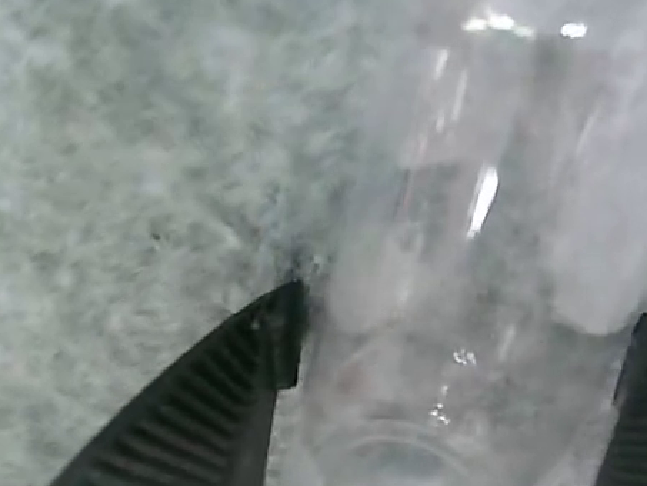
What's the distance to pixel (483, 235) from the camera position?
13.6 cm
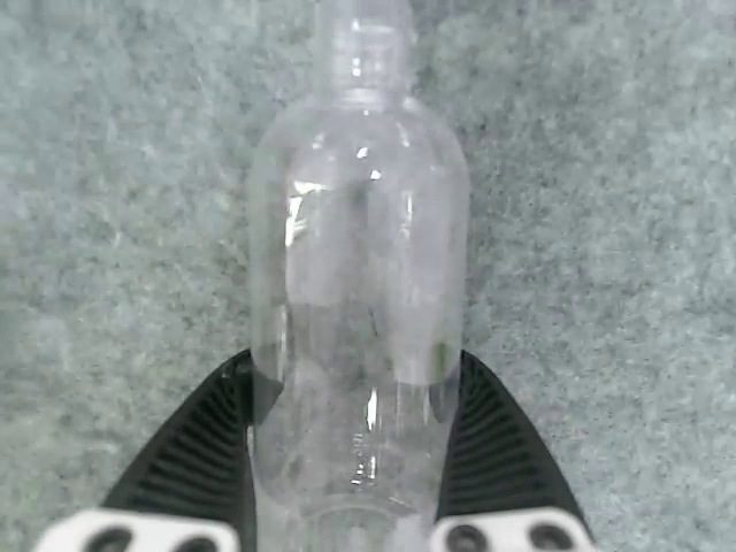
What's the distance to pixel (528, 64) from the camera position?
11.9 cm
